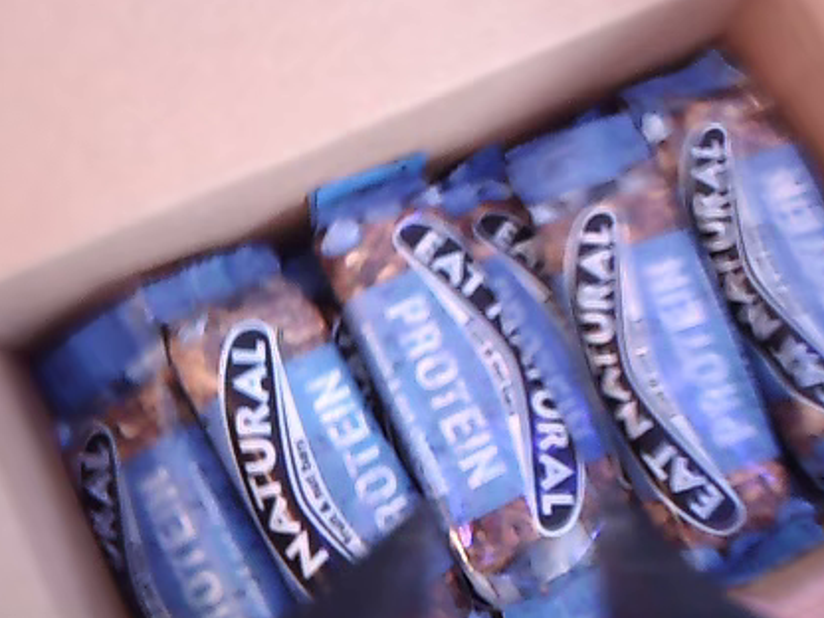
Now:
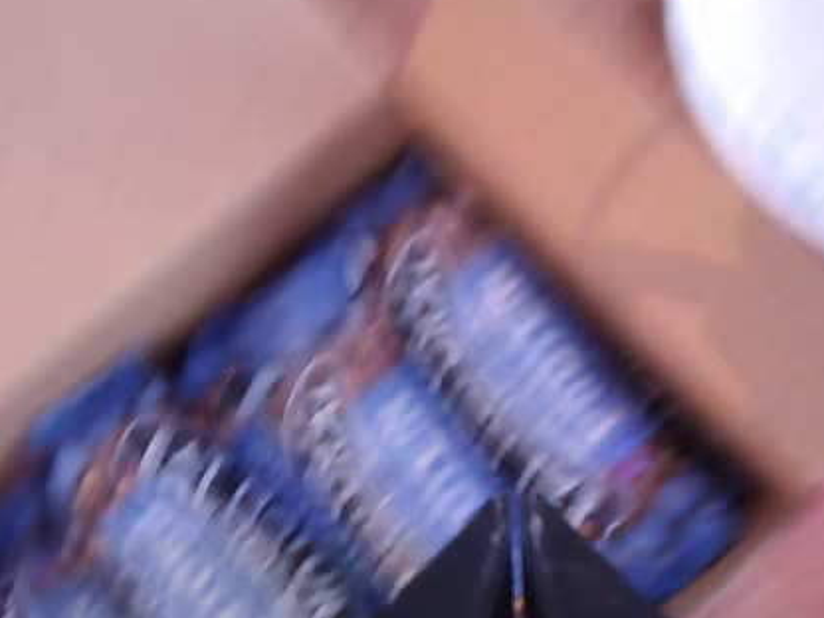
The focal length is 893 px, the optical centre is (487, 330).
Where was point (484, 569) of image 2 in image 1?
on the gripper
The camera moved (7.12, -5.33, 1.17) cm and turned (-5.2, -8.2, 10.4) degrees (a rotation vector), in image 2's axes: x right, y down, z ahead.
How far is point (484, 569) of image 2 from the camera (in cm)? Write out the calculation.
Match in image 1: it moves with the camera, so can't triangulate
Depth by eye ≈ 10.5 cm
